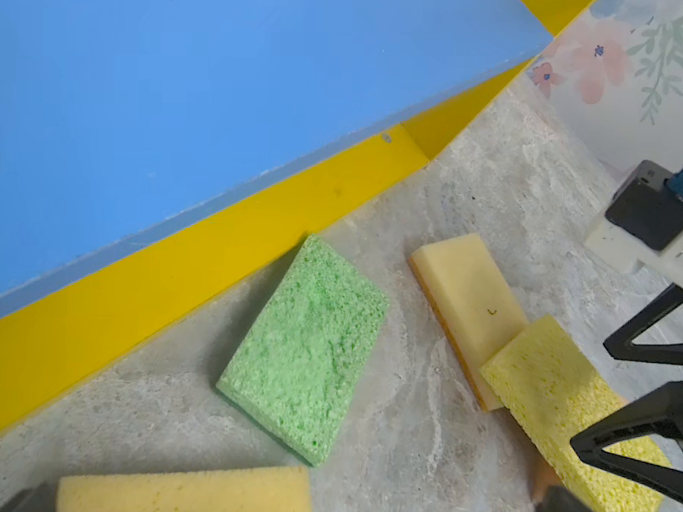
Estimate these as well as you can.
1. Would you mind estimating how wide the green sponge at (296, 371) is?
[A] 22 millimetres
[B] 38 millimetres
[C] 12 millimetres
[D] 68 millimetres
[D] 68 millimetres
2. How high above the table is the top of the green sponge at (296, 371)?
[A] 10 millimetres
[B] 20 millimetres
[B] 20 millimetres
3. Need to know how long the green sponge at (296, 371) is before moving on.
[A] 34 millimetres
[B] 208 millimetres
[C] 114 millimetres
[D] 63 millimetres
[C] 114 millimetres
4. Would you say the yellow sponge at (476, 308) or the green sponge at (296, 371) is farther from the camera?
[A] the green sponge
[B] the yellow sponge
[B] the yellow sponge
